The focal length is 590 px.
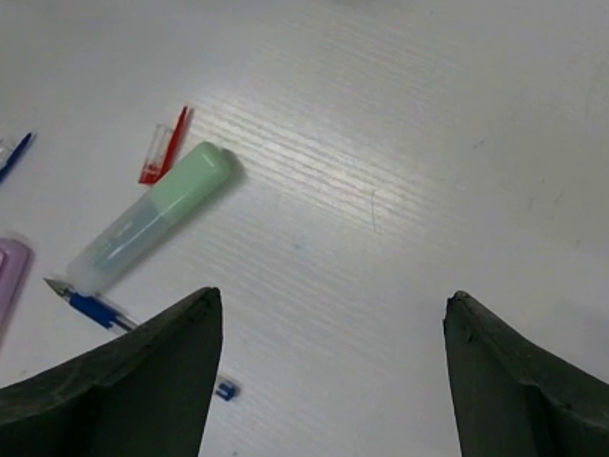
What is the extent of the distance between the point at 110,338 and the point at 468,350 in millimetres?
282

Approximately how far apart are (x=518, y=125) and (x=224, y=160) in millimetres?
153

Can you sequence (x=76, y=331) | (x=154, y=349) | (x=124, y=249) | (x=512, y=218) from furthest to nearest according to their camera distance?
(x=76, y=331) > (x=124, y=249) > (x=512, y=218) > (x=154, y=349)

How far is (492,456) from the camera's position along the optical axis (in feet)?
0.307

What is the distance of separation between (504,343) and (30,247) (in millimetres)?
338

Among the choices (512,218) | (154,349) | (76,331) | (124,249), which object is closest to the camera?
(154,349)

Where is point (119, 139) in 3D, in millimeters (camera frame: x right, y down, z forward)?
(-108, -52, 352)

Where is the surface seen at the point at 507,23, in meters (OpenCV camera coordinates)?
(0.100, -0.102, 0.281)

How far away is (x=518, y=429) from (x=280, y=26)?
28.3 cm

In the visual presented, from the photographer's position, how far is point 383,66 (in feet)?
0.989

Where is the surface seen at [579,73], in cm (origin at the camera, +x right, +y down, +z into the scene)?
(13.2, -7.4, 26.9)

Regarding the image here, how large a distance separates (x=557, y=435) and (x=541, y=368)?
2.8 cm

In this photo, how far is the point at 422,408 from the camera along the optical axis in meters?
0.290

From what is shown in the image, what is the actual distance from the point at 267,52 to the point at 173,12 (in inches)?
2.56

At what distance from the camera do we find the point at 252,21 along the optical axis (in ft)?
1.072

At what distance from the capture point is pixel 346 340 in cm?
30.4

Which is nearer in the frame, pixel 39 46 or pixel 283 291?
pixel 283 291

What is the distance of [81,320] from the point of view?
359 mm

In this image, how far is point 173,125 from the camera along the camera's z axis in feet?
1.119

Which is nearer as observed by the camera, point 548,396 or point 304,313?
point 548,396

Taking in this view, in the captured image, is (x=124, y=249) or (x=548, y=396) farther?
(x=124, y=249)

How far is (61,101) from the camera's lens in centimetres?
36.7

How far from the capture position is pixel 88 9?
0.362 metres
